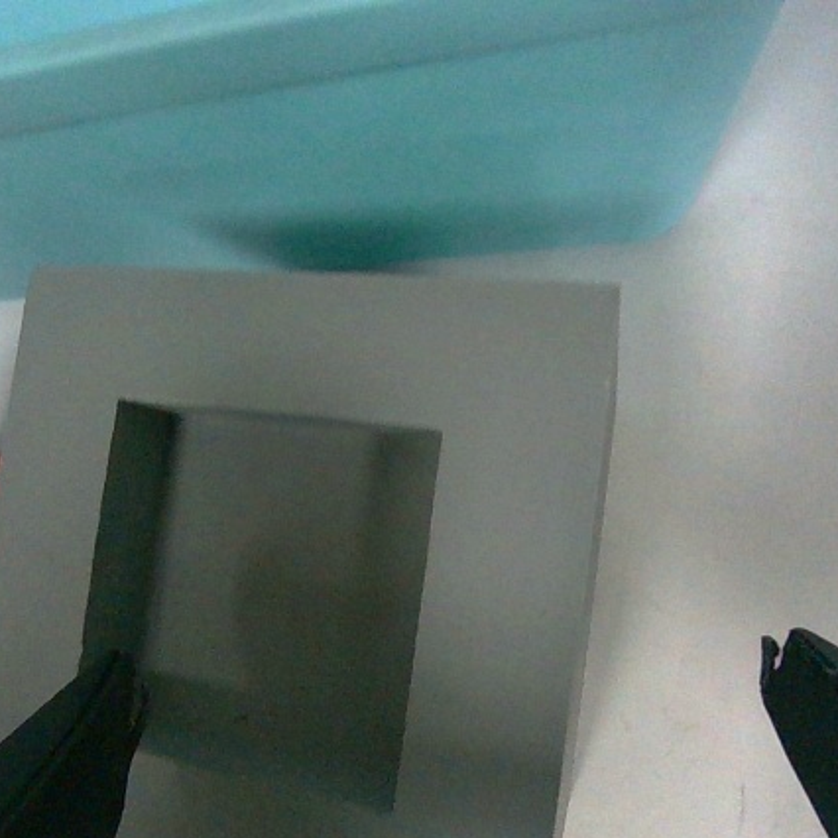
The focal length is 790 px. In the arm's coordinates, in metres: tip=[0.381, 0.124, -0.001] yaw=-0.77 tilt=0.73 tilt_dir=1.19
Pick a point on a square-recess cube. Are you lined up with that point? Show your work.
Square-recess cube: at (514, 494)
Going straight down, the gripper lands at: (425, 655)
Gap right in the picture ≈ 0.012 m
Gap up in the picture ≈ 0.020 m
Picture right, in the arm's axes = (cos(yaw), sin(yaw)) = (cos(-0.77), sin(-0.77)) = (0.718, -0.696)
Picture up, in the arm's axes = (-sin(yaw), cos(yaw)) = (0.696, 0.718)
Move = gap right × picture right + gap up × picture up = 0.012 × (0.718, -0.696) + 0.020 × (0.696, 0.718) = (0.023, 0.006) m
Target = tip + move = (0.381, 0.124) + (0.023, 0.006) = (0.404, 0.130) m
Length of the move = √(0.023² + 0.006²) = 0.024 m
Lined up (within 0.02 m)? 0.024 ≥ 0.02, so no
